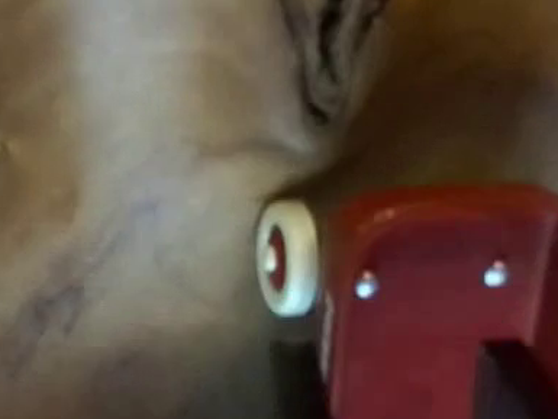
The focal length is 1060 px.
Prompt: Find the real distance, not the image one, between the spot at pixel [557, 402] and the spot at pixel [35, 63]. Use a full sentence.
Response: The straight-line distance between the spot at pixel [557, 402] and the spot at pixel [35, 63] is 92 mm.

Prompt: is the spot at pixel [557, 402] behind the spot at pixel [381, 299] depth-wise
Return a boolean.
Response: false

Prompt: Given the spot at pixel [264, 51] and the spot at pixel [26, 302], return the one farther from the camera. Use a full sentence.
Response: Of the spot at pixel [264, 51] and the spot at pixel [26, 302], the camera is farther from the spot at pixel [26, 302].

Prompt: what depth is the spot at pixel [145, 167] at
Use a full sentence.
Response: Along the camera's viewing axis, the spot at pixel [145, 167] is 187 mm out.

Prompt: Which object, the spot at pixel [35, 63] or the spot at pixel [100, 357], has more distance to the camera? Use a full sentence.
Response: Of the spot at pixel [35, 63] and the spot at pixel [100, 357], the one with the larger depth is the spot at pixel [100, 357].

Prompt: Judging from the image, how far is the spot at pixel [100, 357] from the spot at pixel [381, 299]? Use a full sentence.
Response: The segment joining the spot at pixel [100, 357] and the spot at pixel [381, 299] has a length of 64 mm.

